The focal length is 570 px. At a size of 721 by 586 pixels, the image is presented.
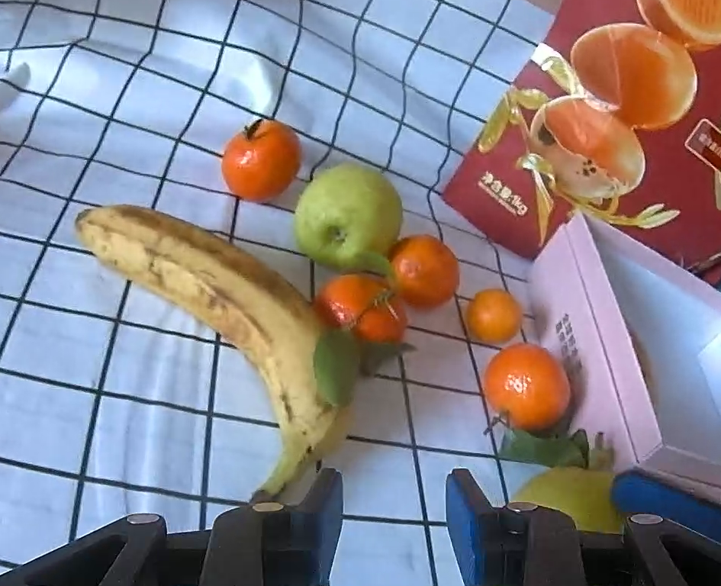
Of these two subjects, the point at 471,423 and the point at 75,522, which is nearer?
the point at 75,522

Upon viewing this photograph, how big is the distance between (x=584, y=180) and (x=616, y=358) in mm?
153

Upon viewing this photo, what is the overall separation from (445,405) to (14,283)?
219 millimetres

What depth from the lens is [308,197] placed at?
0.965 ft

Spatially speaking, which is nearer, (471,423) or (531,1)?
(471,423)

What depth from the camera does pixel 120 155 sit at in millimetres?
322

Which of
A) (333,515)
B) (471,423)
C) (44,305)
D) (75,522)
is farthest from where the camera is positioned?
(471,423)

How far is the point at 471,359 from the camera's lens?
1.045 ft

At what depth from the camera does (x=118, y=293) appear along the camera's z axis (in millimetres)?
251

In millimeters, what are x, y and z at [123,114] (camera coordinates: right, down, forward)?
(-145, -111, 319)

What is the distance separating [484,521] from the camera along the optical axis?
0.099 meters

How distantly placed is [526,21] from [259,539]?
1.395 feet

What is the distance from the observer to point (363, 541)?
21.2 cm

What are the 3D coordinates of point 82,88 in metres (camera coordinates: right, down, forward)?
(-0.171, -0.128, 0.305)

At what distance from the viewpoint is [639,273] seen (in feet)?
1.295

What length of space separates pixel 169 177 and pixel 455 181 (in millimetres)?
211

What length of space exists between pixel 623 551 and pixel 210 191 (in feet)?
0.992

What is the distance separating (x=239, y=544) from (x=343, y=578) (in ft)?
0.440

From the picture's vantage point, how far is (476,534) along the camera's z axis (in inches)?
3.86

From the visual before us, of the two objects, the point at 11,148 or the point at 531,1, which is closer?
the point at 11,148

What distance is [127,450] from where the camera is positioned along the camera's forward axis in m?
0.199

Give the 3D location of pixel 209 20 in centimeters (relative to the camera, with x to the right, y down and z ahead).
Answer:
(-9.7, -17.6, 32.8)

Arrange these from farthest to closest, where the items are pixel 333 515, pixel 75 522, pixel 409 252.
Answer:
pixel 409 252 > pixel 75 522 > pixel 333 515
